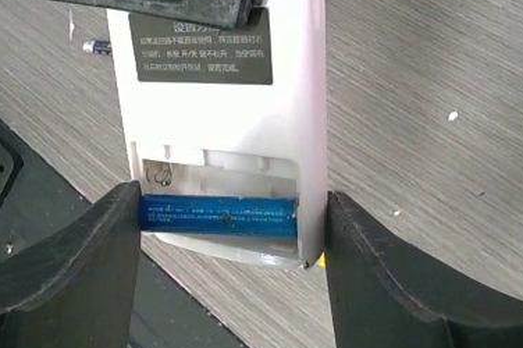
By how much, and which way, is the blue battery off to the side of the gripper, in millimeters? 9 millimeters left
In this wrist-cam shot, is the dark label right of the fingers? No
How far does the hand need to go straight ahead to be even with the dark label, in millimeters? 15 millimeters
